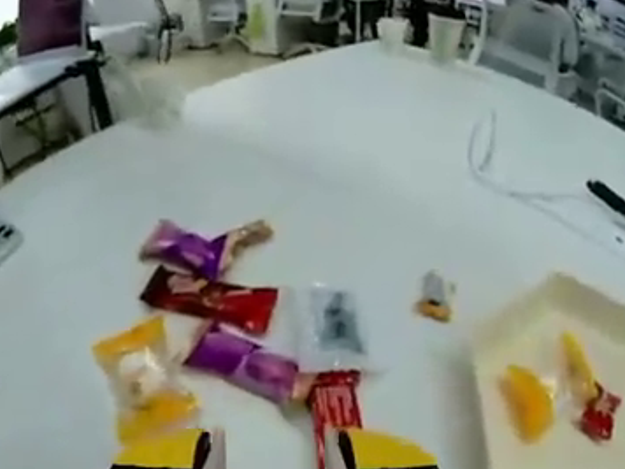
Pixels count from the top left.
If the yellow snack at pixel (x=524, y=390) stays put, which way does the small sweet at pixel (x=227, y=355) go to reach it, right or left? -> right
The red snack at pixel (x=246, y=308): which way does the yellow snack at pixel (x=524, y=390) have to move to get there, right or left? -> left
Quick one: in the image, is the red snack at pixel (x=246, y=308) down or up from the yellow snack at pixel (x=524, y=390)? -> up
Estimate the width of the small sweet: is it below 0.6 in? Reply YES or NO. -> NO
